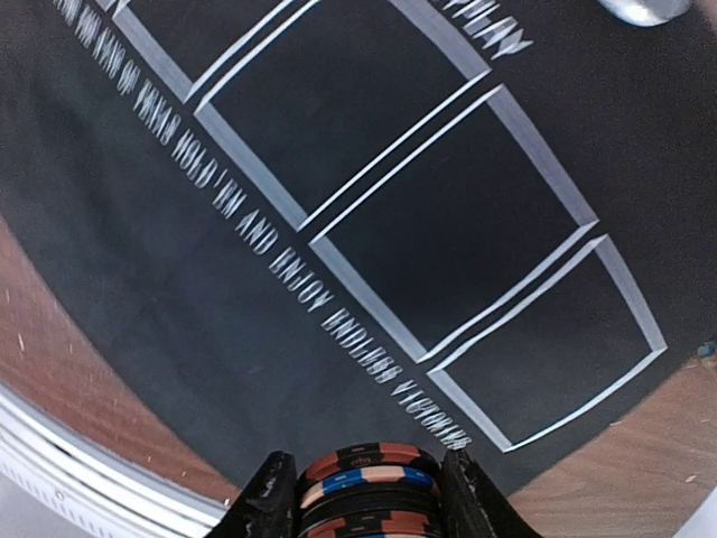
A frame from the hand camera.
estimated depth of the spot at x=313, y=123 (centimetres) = 14.3
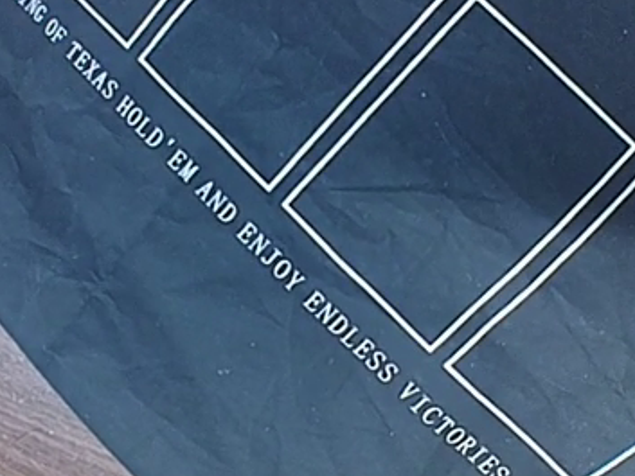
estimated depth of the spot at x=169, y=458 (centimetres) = 23.1
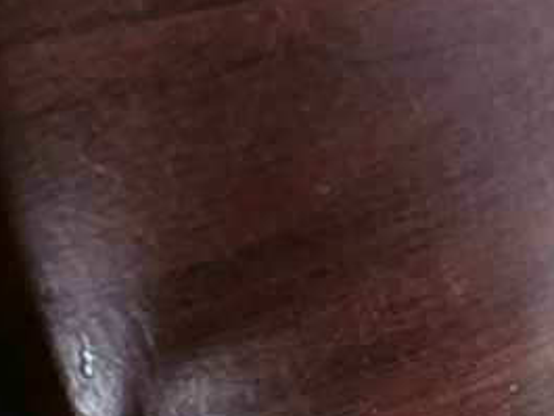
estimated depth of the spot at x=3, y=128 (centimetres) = 7.6
